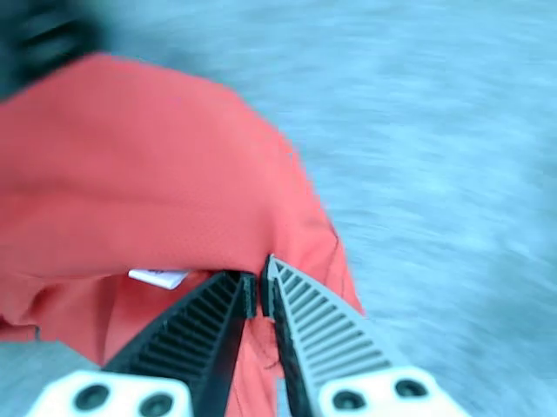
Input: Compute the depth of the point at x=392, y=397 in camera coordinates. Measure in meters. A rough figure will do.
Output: 0.07 meters
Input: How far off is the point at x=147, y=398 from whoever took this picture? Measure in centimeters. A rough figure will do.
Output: 7 centimeters
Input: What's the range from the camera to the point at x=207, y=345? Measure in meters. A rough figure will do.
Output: 0.09 meters
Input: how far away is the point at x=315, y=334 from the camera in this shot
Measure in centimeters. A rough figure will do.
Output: 9 centimeters
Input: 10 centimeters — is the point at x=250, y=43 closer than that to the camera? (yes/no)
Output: No
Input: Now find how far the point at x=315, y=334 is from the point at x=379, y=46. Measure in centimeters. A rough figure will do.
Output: 17 centimeters
